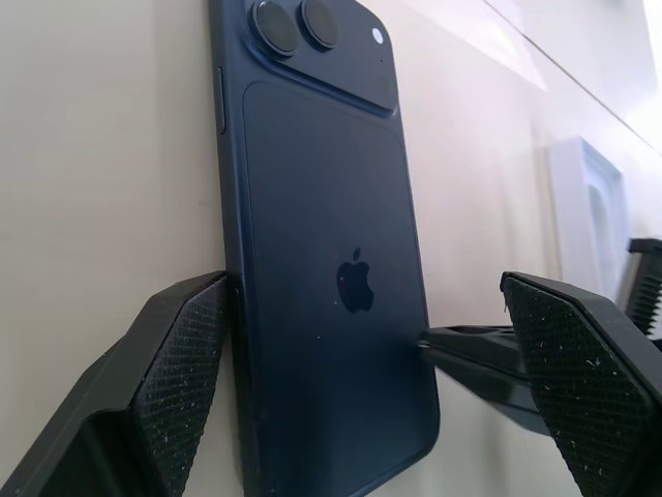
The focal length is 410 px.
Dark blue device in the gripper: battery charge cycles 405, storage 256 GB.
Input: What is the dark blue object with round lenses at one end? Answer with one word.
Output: Phone
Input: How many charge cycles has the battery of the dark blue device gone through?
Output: 405 charge cycles
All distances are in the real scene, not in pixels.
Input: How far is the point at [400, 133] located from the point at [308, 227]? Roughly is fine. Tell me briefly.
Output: About 66 mm apart.
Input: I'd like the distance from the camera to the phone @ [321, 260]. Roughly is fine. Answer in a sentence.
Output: The phone @ [321, 260] sits about 111 mm away.
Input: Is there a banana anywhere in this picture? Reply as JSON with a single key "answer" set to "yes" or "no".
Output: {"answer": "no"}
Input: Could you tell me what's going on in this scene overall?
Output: A dark blue phone lies face down between the black textured fingers of a gripper, with its cameras and apple logo showing. It is on a pale surface, and a white tray-like item with a recess sits off to the right.
